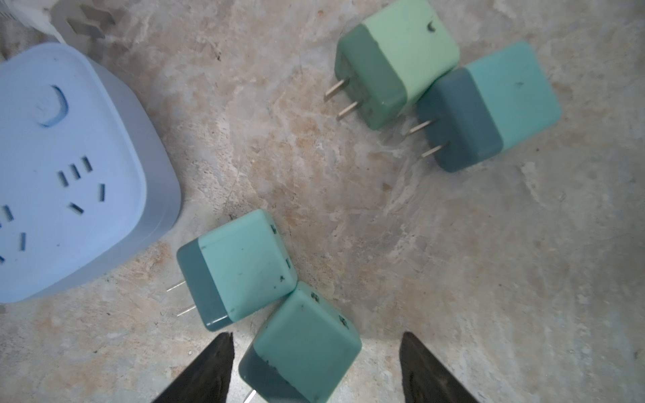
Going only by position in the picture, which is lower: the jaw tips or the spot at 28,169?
the jaw tips
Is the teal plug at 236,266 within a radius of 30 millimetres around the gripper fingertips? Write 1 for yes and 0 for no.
0
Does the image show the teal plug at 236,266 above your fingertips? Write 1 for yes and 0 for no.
1
